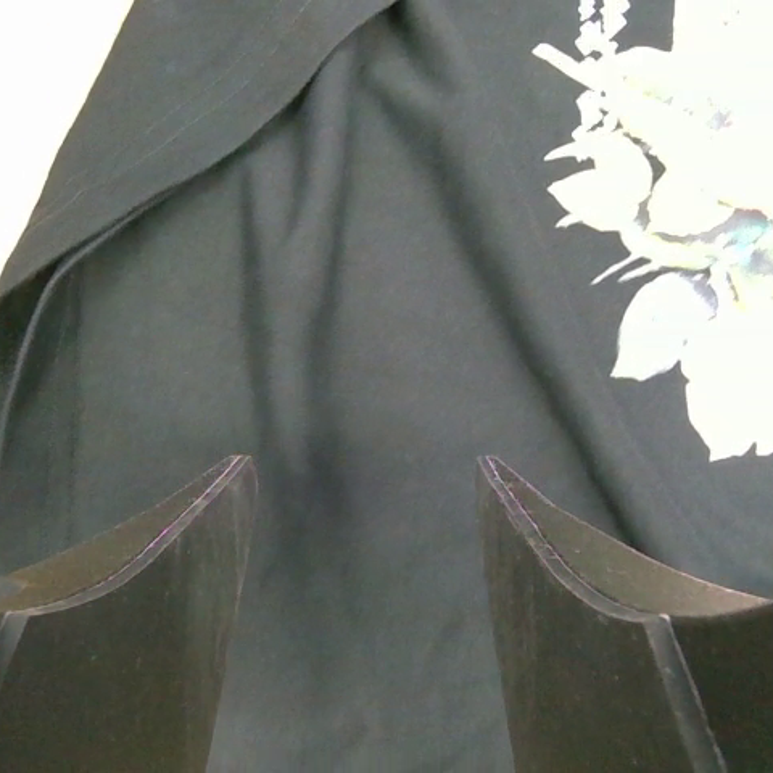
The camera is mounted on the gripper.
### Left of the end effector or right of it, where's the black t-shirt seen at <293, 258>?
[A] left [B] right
[A]

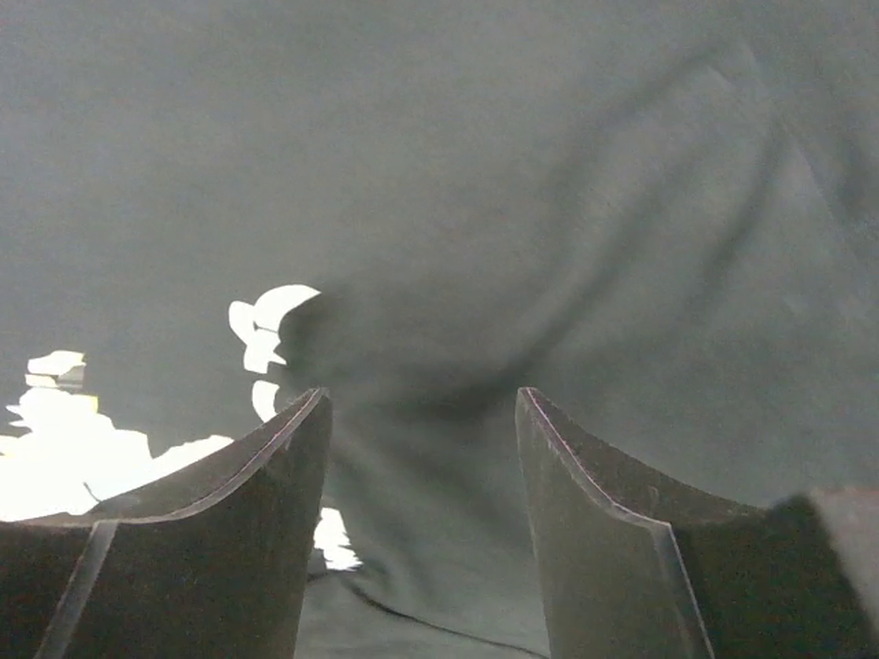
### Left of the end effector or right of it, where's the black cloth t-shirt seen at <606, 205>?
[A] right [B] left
[A]

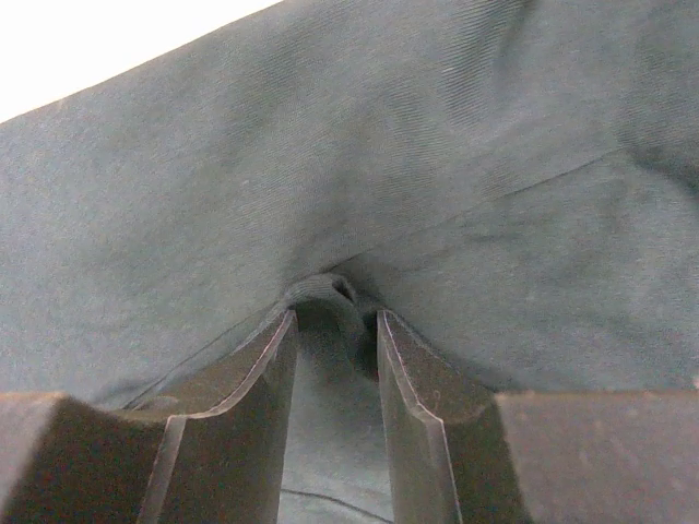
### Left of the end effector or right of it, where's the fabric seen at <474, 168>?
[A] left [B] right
[B]

